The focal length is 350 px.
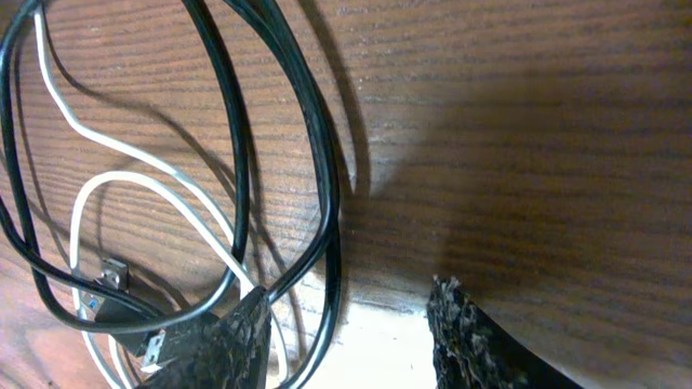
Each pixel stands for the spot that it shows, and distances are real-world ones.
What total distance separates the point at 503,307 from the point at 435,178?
38 millimetres

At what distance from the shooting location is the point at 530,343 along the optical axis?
0.09 m

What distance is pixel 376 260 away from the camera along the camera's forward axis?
10.3 cm

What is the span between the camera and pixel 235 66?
0.11 metres

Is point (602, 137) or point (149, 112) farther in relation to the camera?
point (149, 112)

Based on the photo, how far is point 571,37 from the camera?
0.08 meters

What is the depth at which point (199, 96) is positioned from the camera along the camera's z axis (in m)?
0.12

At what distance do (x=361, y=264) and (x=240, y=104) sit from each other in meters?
0.07

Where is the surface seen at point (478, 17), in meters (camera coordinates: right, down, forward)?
(0.032, -0.042, 0.083)

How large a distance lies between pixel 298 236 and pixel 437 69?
0.209ft

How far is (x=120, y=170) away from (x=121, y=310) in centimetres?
5.9

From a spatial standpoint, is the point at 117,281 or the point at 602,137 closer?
the point at 602,137

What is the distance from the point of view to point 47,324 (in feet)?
0.63

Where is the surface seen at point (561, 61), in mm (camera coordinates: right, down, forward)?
(49, -29, 77)

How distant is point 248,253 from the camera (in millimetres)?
123

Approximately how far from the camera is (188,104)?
125 mm

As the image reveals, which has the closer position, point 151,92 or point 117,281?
point 151,92
